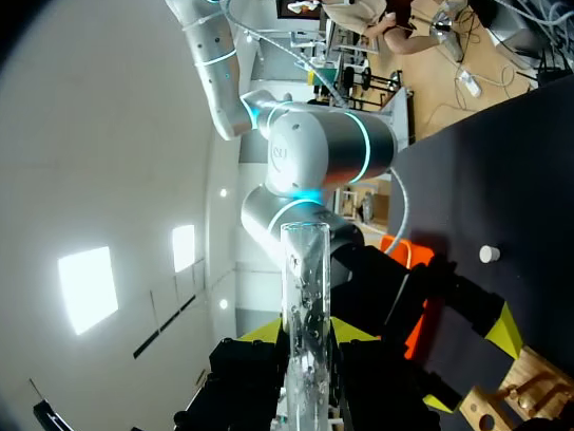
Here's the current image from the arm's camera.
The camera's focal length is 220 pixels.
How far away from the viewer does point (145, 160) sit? 78.7 in
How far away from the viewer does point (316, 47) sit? 153.5 in
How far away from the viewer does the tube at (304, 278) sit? 3.8 in
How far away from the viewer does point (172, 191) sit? 104.8 in
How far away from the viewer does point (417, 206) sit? 17.4 in
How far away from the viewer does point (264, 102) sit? 19.8 in
